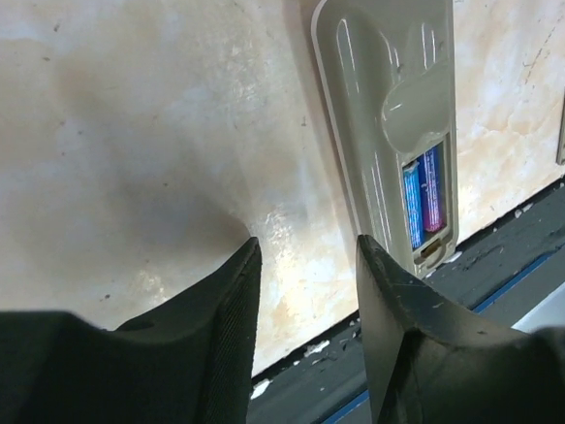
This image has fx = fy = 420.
How far do I need to slide sideways to line up with the blue battery at <411, 171>? Tell me briefly.
=> I'd say 3.6 cm right.
How much farther forward along the tool axis is the blue battery at <411, 171> than the fingertips? Tell me briefly.
=> The blue battery at <411, 171> is 2.3 cm ahead.
